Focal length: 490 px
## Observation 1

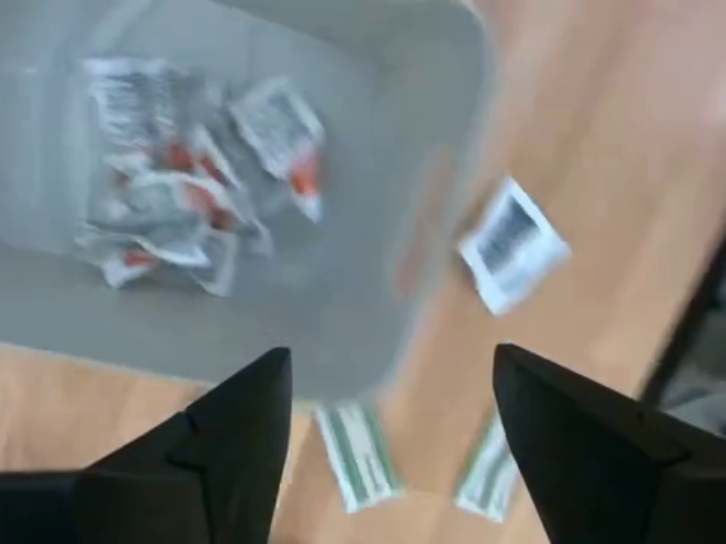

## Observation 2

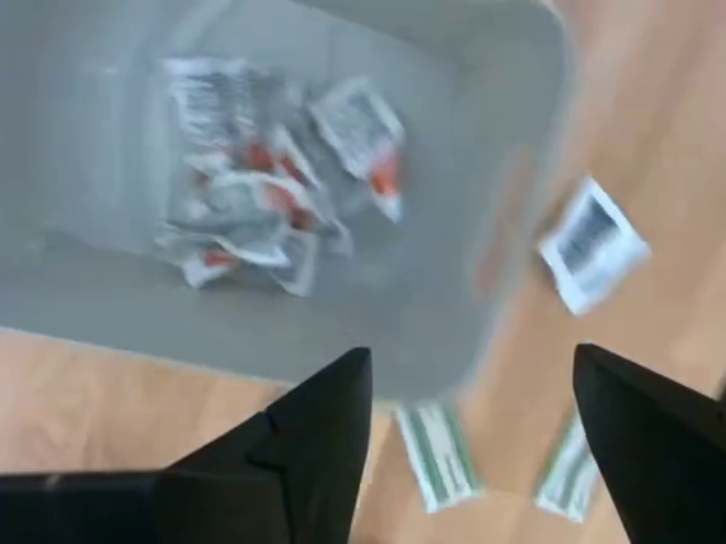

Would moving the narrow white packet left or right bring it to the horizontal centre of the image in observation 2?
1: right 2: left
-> 2
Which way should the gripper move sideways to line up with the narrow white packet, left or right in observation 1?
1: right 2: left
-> 1
